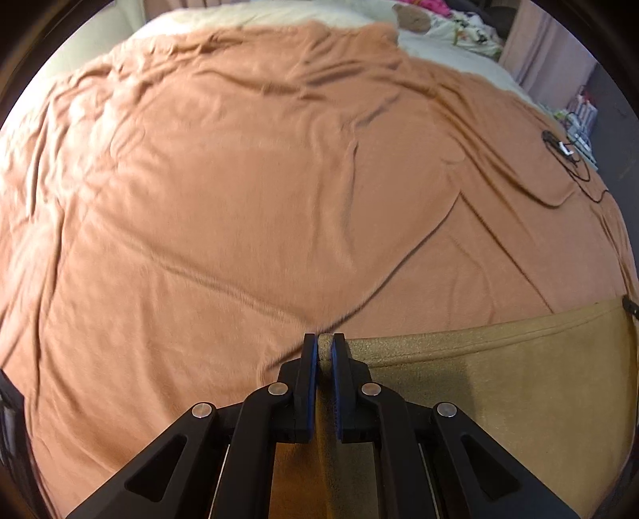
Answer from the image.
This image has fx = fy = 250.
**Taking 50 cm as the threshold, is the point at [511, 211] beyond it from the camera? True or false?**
false

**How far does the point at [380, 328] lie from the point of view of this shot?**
14.2 cm

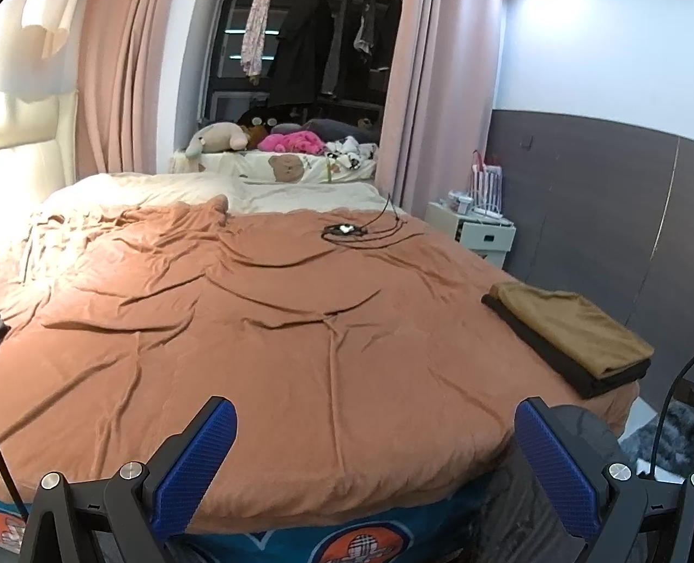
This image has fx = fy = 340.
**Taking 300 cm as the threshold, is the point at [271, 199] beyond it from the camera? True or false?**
false

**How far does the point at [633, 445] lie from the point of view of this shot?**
69.8 cm

